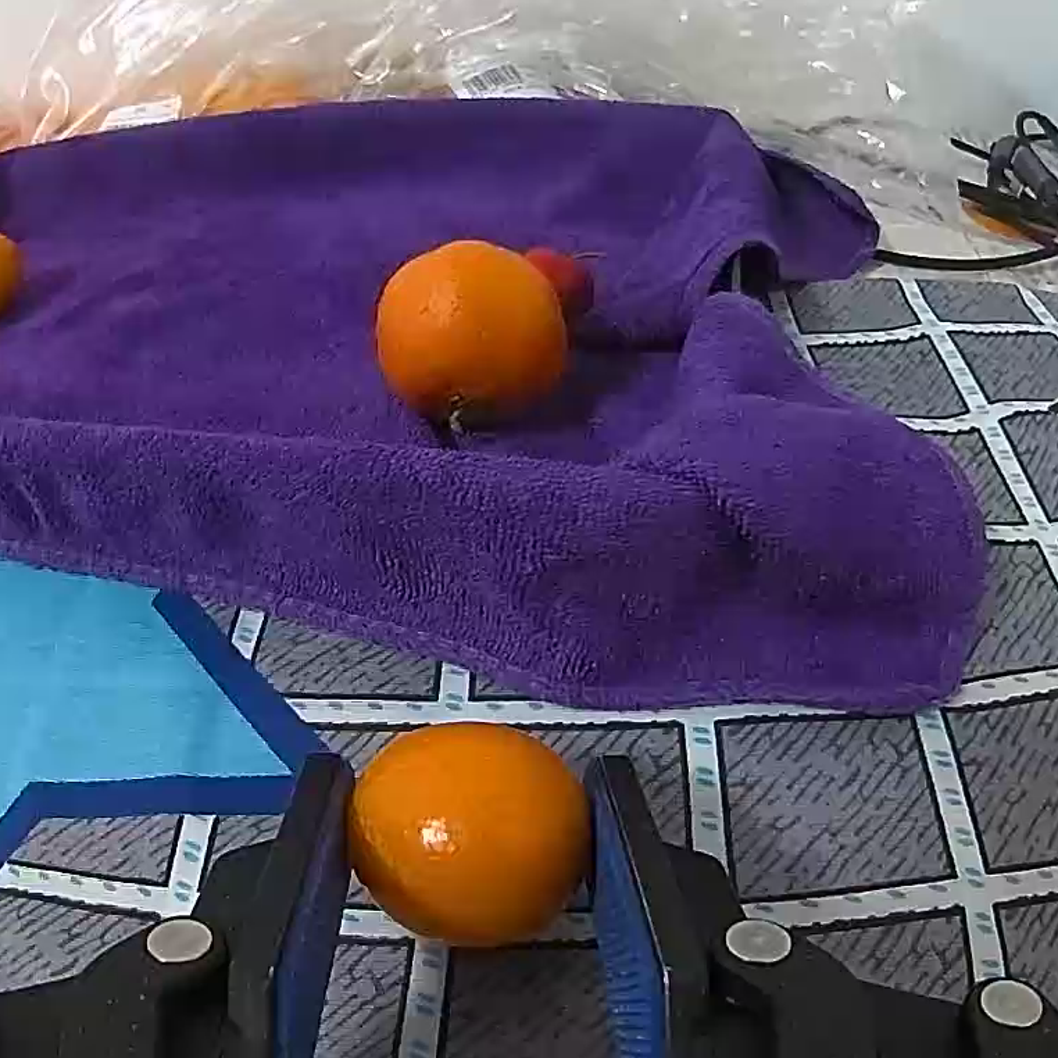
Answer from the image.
Determine the physical width of the large orange seen at (469, 333).
Options: 23mm | 40mm
=> 40mm
Estimate how far from the lens the small orange seen at (469, 822) is.
Options: 55mm | 97mm
=> 97mm
Looking at this photo, what's the depth of the large orange seen at (469, 333)?
Options: 611mm | 172mm | 324mm
=> 172mm
How much distance separates the camera from the purple towel?
Options: 81mm | 158mm
=> 158mm
